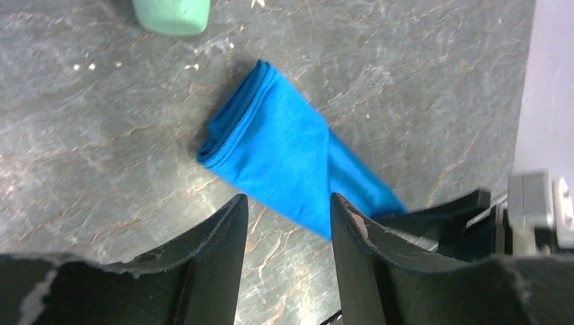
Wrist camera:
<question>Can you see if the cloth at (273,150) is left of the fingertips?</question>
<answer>Yes.</answer>
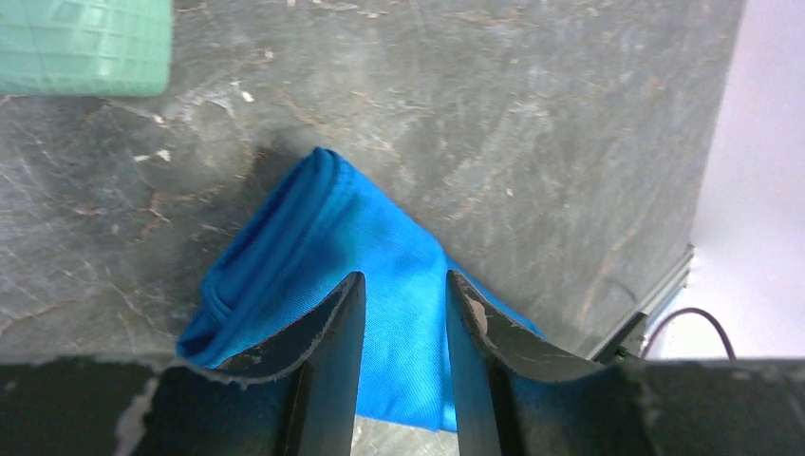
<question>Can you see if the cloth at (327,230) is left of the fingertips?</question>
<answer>Yes.</answer>
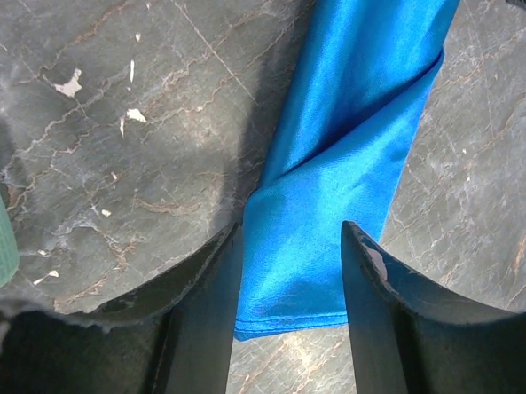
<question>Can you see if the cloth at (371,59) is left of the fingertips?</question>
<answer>No.</answer>
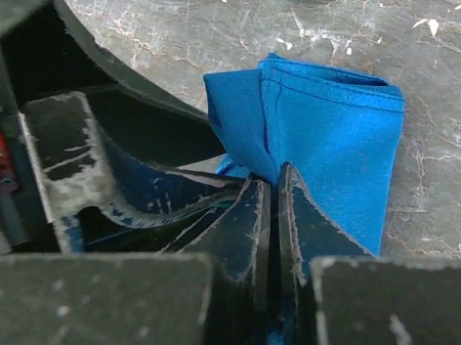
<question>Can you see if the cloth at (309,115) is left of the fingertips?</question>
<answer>No.</answer>
